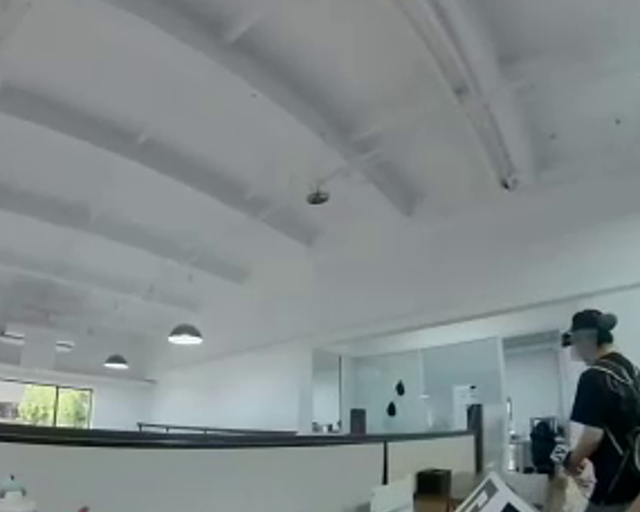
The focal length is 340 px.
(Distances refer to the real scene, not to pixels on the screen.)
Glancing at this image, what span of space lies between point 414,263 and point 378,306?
0.68 m

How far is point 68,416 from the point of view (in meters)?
3.80

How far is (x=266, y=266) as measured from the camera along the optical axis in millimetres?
5521

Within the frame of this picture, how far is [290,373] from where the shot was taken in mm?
4784

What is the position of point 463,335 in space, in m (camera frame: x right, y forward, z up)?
(1.946, 4.601, -0.963)

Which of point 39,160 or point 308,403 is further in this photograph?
point 308,403

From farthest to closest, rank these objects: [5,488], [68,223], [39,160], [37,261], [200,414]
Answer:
[200,414] > [37,261] > [68,223] > [39,160] > [5,488]

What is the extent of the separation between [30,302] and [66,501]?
592.3 cm

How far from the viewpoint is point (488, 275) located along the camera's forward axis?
3.86m

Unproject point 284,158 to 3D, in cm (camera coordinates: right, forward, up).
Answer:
(-33.9, 366.9, 101.7)

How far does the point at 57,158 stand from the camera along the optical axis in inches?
114.67

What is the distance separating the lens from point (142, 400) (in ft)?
15.28

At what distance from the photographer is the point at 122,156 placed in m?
2.96

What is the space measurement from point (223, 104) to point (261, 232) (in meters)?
1.95

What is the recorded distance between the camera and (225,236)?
4607 millimetres

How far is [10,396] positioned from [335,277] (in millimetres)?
5263

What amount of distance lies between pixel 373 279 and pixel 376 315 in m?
0.47

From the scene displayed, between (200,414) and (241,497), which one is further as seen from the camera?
(200,414)

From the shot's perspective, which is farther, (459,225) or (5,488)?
(459,225)

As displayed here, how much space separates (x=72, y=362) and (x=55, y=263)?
1.75 meters

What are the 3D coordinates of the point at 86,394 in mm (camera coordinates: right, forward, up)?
(-3645, 4179, -2067)

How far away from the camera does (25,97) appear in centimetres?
229.7

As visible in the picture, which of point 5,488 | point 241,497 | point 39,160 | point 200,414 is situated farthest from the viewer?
point 200,414
